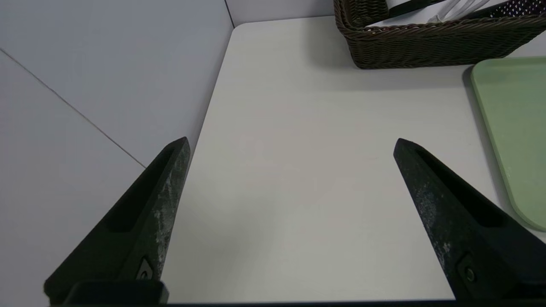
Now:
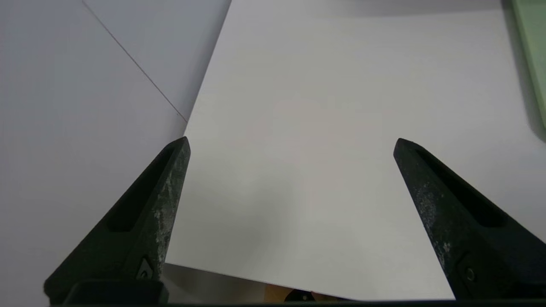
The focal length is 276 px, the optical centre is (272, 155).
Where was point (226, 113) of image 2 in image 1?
[209, 184]
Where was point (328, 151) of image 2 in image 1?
[307, 221]
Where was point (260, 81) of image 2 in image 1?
[240, 150]
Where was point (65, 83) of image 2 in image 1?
[52, 190]
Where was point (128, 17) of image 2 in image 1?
[112, 113]
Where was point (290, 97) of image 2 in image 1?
[269, 166]
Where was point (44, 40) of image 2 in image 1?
[33, 155]
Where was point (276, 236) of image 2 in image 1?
out of view
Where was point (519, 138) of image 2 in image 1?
hidden
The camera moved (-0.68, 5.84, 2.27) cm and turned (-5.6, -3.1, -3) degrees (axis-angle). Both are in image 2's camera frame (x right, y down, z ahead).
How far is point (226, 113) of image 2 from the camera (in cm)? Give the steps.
Match in image 1: (209, 184)
Lens distortion: small
With the camera's turn undone = (209, 184) rotated by (5.6, 3.1, 3) degrees = (224, 154)
Parallax in y = 154 - 113 = 41 px
Pixels from centre = 154 - 155 = -1 px
Depth = (focal length × move down - pixels from centre × move ahead) / parallax = (276 × 5.84 - (-1) × 2.27) / 41 = (1611.84 - (-2.27)) / 41 = 1614.11 / 41 = 39.4 cm
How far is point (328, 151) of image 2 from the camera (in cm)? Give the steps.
Match in image 1: (307, 221)
Lens distortion: small
With the camera's turn undone = (307, 221) rotated by (5.6, 3.1, 3) degrees = (319, 196)
Parallax in y = 196 - 151 = 45 px
Pixels from centre = 196 - 155 = 41 px
Depth = (focal length × move down - pixels from centre × move ahead) / parallax = (276 × 5.84 - 41 × 2.27) / 45 = (1611.84 - 93.07) / 45 = 1518.77 / 45 = 33.8 cm
